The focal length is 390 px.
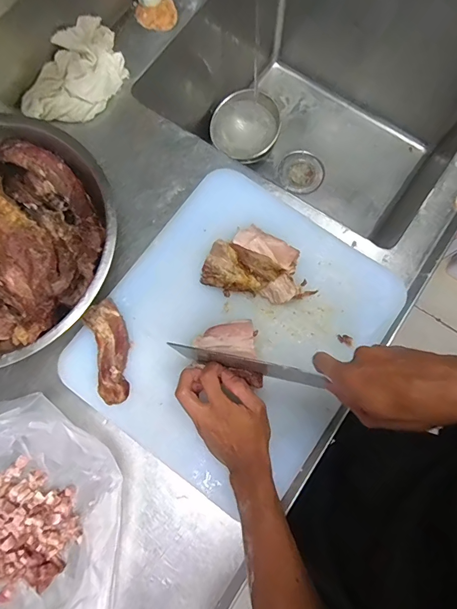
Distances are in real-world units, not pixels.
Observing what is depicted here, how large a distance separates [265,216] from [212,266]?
0.383 feet

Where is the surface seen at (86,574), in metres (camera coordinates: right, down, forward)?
(-0.155, 0.295, 0.425)

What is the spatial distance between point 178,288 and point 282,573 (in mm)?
360

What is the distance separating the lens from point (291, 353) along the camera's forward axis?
1.738 feet

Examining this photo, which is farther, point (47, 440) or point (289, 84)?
point (289, 84)

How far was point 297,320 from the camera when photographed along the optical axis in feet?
1.785

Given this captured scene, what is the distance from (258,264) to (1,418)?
35.6cm

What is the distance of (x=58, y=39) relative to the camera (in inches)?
23.56

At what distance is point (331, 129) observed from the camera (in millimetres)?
1026

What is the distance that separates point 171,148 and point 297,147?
50.6cm

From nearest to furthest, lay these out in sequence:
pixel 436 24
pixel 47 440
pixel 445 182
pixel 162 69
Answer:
pixel 47 440, pixel 445 182, pixel 436 24, pixel 162 69

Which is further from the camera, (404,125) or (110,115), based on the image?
(404,125)

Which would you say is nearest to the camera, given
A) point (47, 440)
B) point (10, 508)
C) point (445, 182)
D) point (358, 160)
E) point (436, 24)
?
point (47, 440)

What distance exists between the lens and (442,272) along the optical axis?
145.6cm

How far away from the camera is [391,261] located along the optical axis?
589 mm

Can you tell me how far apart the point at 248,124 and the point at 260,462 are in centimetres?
80.5

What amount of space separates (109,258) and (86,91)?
1.118 ft

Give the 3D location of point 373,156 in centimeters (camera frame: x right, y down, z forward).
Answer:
(38.0, -38.9, 102.1)

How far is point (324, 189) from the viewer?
101.3cm

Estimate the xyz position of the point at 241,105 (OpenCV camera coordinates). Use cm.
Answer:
(3.1, -49.0, 95.6)

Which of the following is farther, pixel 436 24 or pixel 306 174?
pixel 306 174

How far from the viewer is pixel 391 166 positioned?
1016 millimetres

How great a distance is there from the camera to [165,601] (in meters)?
0.486
